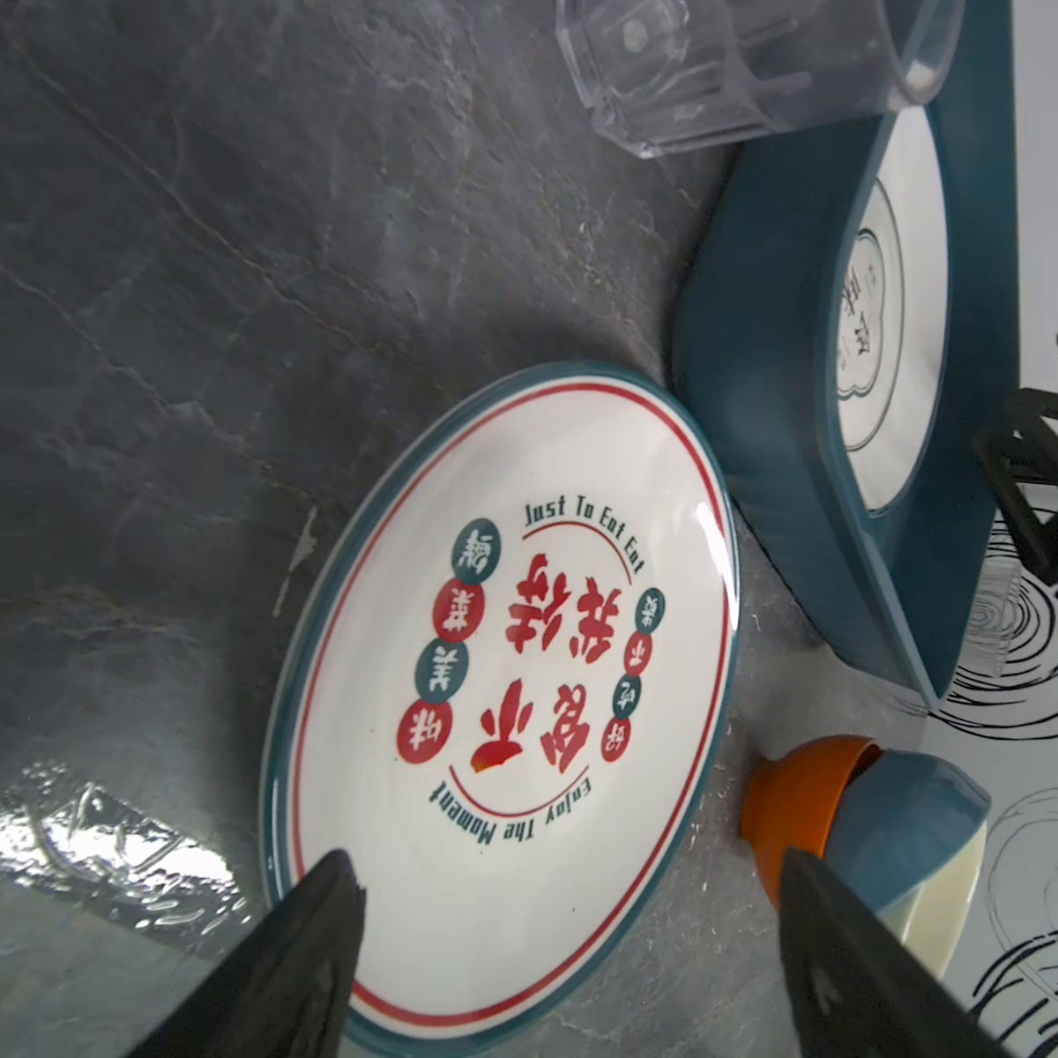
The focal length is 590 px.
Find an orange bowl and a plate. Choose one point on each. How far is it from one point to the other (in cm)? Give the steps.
Orange bowl: pixel (798, 787), depth ≈ 32.2 cm
Plate: pixel (498, 714), depth ≈ 19.0 cm
Difference across the image ≈ 16.5 cm
Depth difference = 32.2 - 19.0 = 13.2 cm
Total distance = √(difference across the image² + depth difference²) = √(16.5² + 13.2²) = 21.1 cm
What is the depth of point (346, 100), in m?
0.135
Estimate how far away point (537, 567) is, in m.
0.194
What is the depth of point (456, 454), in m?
0.148
